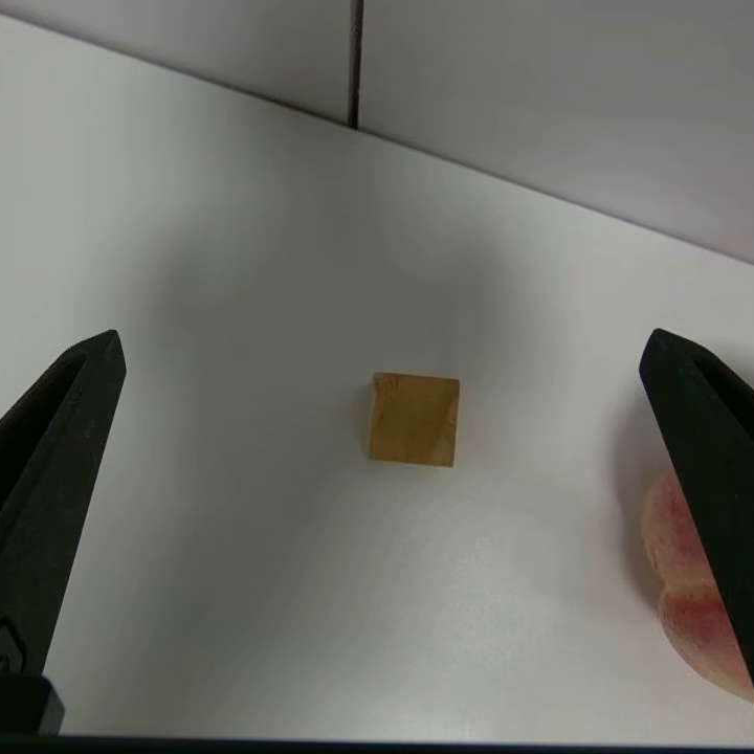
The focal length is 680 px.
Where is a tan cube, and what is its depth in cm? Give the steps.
Location: (414, 418)
Edges: (409, 463), (416, 374)
Span in pixels = √((416 - 409)² + (463 - 374)²) = 89 px
True span ≈ 2.6 cm
Depth = focal length × true span / span in pixels = 680 × 2.6 / 89 = 19.9 cm
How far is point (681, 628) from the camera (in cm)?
18.3
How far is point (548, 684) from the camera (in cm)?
21.1
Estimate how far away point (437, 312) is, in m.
0.229
